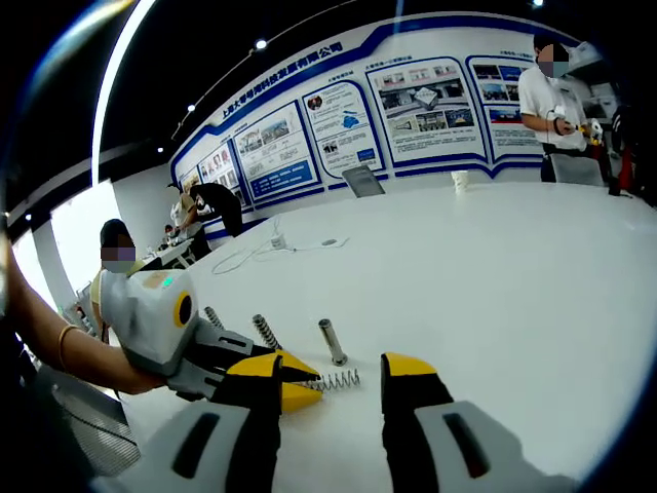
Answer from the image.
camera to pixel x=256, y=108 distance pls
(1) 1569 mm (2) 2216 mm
2
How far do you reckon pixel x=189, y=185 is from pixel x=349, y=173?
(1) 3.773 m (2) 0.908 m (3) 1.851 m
1
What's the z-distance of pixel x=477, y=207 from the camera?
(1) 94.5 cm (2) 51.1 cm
2
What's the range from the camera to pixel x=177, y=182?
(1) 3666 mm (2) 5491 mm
1
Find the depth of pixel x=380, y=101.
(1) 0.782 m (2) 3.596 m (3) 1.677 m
3
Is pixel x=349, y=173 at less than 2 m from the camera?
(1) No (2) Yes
2
